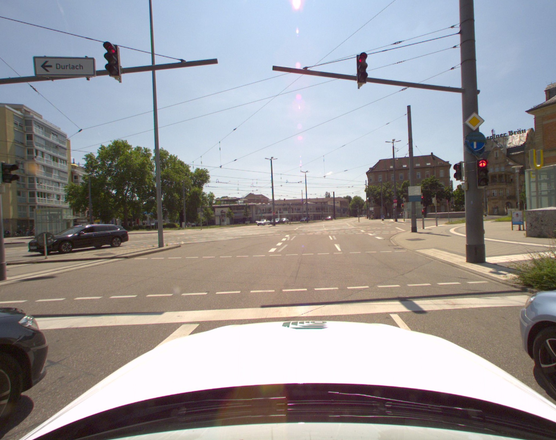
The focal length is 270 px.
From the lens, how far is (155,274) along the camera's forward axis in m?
8.12

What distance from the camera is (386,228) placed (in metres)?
27.9

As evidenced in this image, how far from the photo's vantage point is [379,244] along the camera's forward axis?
14.5 meters

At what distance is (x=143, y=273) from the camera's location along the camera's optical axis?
8.31 meters

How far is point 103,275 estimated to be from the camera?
8246mm

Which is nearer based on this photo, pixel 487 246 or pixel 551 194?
pixel 487 246

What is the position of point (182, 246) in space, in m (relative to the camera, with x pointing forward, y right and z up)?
(16.33, -5.43, -1.55)

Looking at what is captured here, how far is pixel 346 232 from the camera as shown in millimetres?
24691

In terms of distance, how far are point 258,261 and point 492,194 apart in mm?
89647

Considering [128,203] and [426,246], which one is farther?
[128,203]

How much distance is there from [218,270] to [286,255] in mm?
3715

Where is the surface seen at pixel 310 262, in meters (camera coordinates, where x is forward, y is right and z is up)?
(9.41, 1.18, -1.46)

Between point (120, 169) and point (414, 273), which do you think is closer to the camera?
point (414, 273)

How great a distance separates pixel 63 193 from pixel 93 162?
1051 cm

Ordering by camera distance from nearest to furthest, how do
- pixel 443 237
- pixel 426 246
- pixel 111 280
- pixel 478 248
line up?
pixel 111 280, pixel 478 248, pixel 426 246, pixel 443 237

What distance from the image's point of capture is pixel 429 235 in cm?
1774

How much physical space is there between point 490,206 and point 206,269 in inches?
3632

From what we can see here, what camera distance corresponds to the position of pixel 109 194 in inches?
2727

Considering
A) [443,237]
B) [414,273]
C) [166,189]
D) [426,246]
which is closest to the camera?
[414,273]

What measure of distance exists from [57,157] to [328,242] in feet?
233

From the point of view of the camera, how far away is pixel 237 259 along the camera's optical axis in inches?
431

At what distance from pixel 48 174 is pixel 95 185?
10.3 m

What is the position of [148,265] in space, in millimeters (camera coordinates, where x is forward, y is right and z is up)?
(9949, -4471, -1570)
